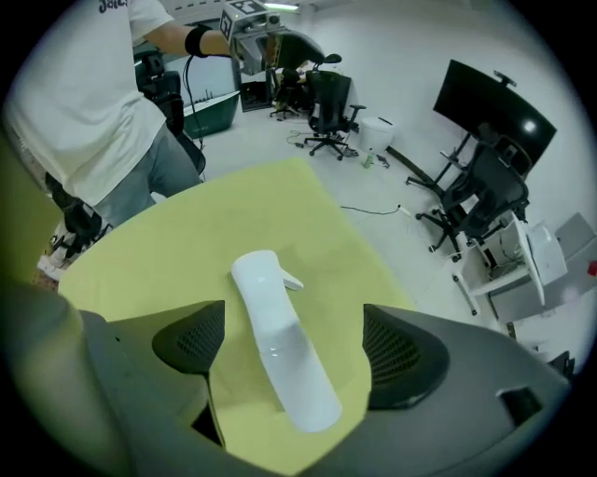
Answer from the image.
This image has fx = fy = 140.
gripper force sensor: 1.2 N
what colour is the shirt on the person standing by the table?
the shirt is white.

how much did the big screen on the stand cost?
i can't tell what the screen cost from a photo.

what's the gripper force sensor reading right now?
1.2 N

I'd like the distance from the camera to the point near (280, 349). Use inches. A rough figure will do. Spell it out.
four inches

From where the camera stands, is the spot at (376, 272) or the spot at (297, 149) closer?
the spot at (376, 272)

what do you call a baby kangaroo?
a joey

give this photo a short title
gripper reaching over a tabletop

